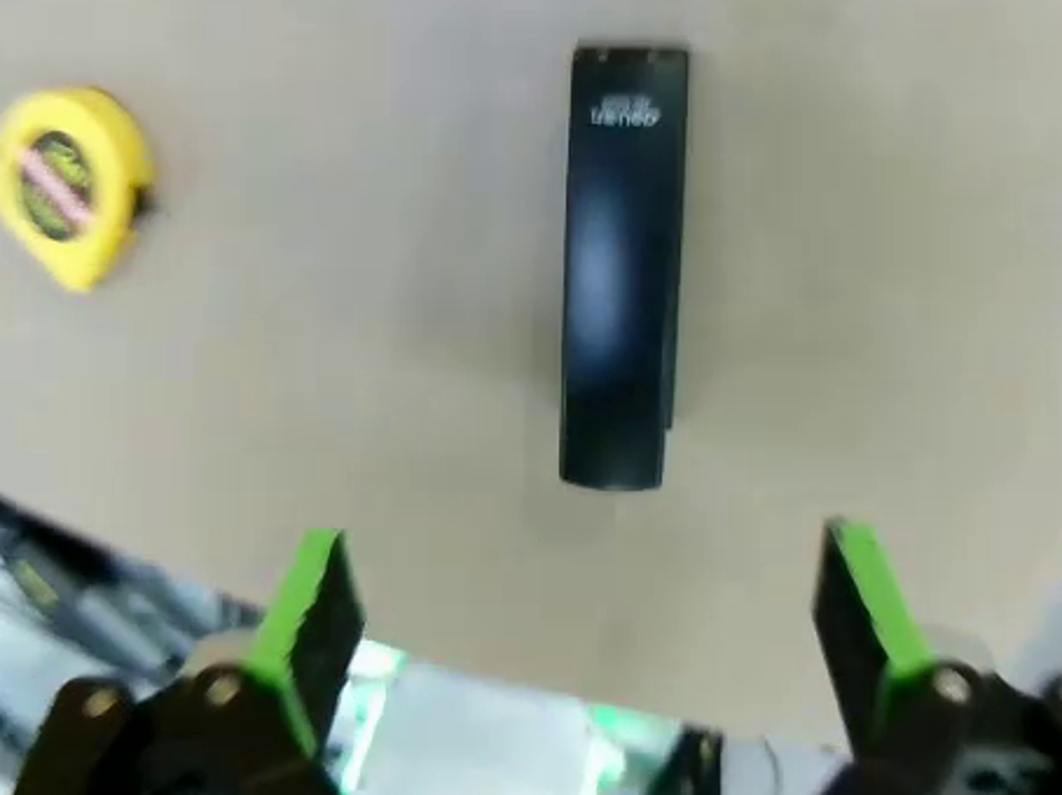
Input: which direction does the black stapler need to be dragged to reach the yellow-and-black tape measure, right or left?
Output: left
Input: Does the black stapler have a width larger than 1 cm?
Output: yes
